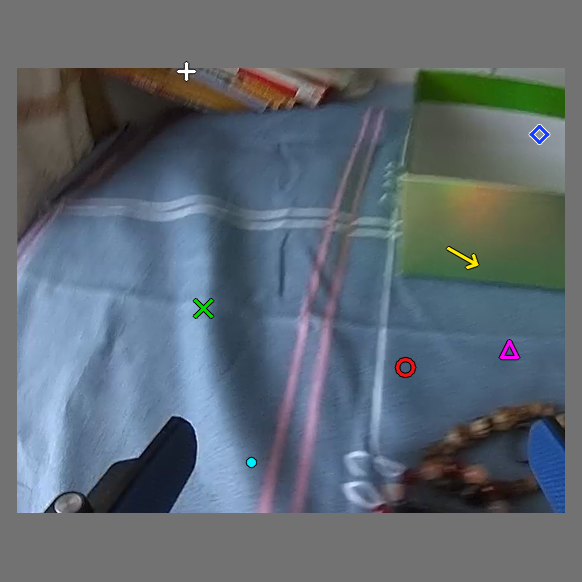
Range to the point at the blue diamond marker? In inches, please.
12.3

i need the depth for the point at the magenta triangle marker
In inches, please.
7.7

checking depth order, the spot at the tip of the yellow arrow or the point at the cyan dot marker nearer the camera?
point at the cyan dot marker

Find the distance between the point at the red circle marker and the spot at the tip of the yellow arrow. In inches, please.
3.0

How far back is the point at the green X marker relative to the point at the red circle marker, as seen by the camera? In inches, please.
1.9

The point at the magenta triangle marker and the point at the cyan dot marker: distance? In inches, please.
5.8

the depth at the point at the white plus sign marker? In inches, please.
17.3

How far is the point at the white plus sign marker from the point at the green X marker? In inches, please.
13.7

